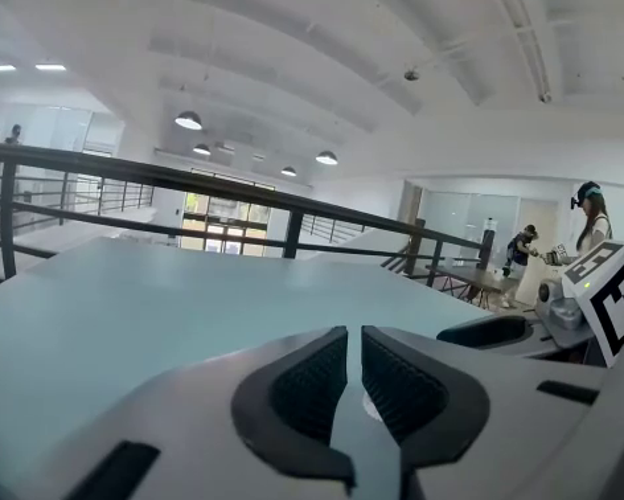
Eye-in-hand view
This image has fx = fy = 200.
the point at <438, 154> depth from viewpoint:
3.12 m
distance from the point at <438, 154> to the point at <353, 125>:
2.22 m
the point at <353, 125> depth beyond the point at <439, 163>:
1.12 m
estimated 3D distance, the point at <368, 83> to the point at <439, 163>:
2.13 m
